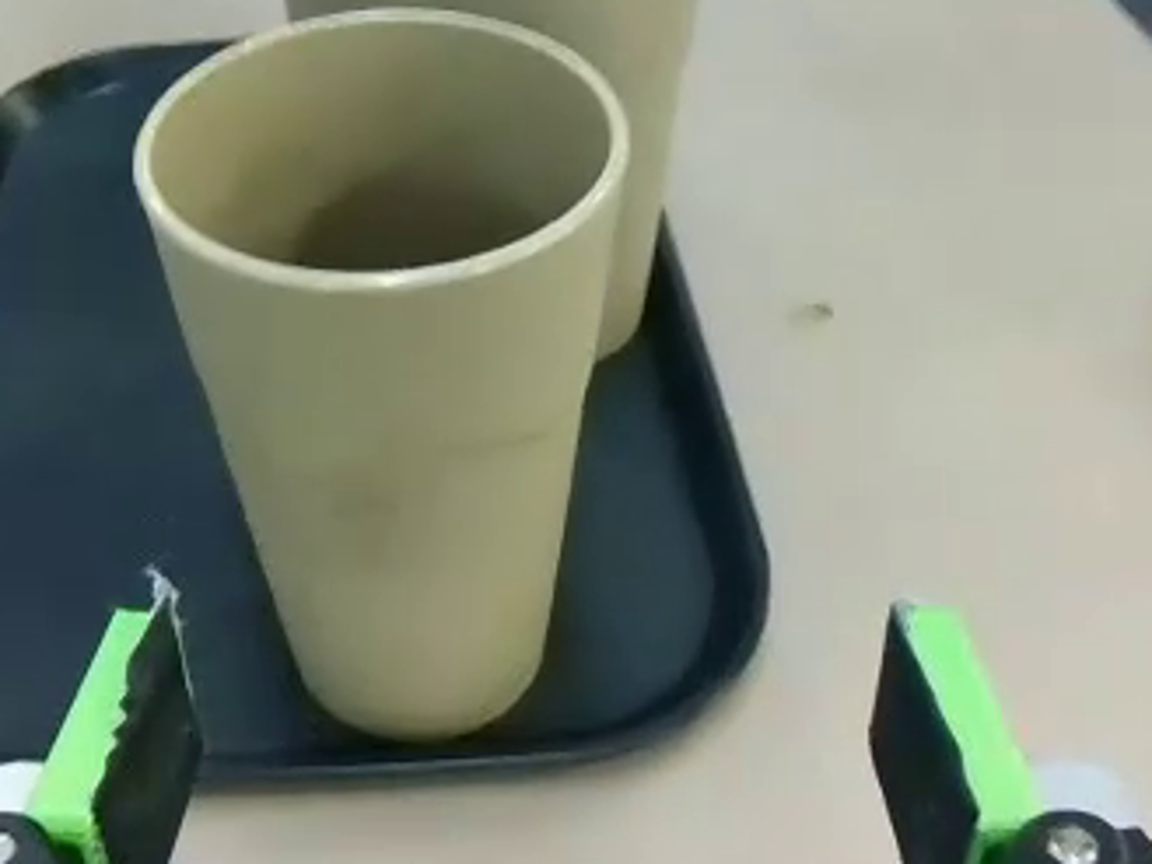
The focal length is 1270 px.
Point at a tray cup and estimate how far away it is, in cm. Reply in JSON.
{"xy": [376, 190], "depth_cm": 27.2}
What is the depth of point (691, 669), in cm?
31.2
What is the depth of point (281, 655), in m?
0.315
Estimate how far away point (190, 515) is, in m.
0.351
